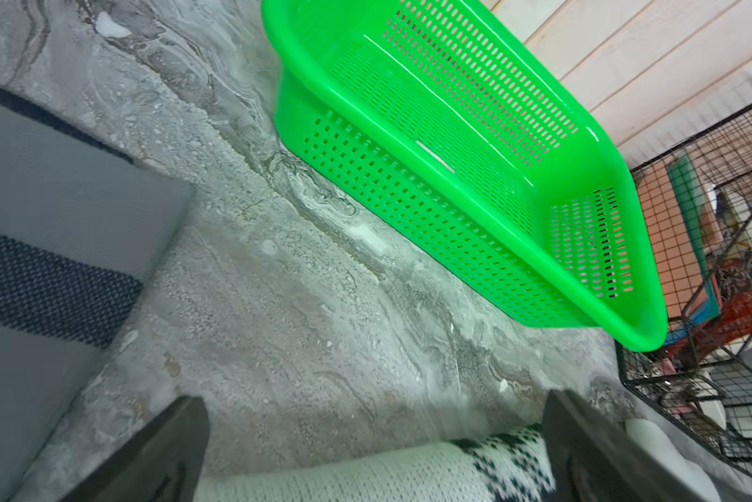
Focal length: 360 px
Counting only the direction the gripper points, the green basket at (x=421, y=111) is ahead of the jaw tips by 33.3 cm.
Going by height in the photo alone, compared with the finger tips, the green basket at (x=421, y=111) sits higher.
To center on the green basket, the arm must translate right.
